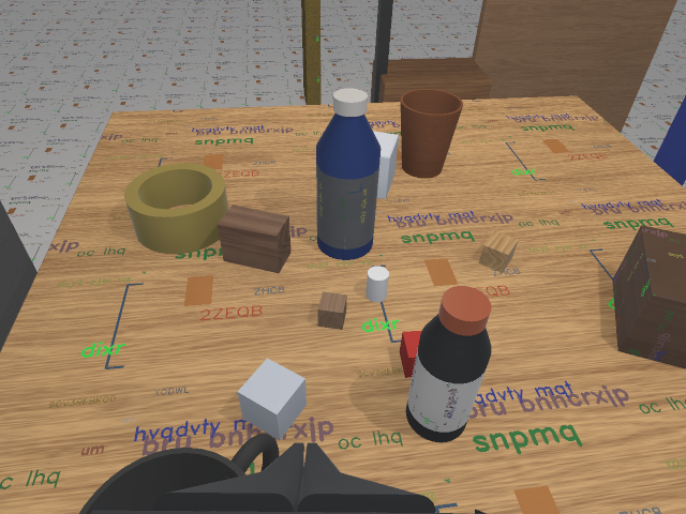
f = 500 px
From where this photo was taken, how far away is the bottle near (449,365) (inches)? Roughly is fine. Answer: 12 in
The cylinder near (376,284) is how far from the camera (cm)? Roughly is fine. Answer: 46 cm
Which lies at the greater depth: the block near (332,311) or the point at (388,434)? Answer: the block near (332,311)
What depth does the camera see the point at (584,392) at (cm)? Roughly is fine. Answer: 41 cm
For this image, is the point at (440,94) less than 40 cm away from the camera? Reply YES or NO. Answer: NO
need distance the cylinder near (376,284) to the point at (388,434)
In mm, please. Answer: 138 mm
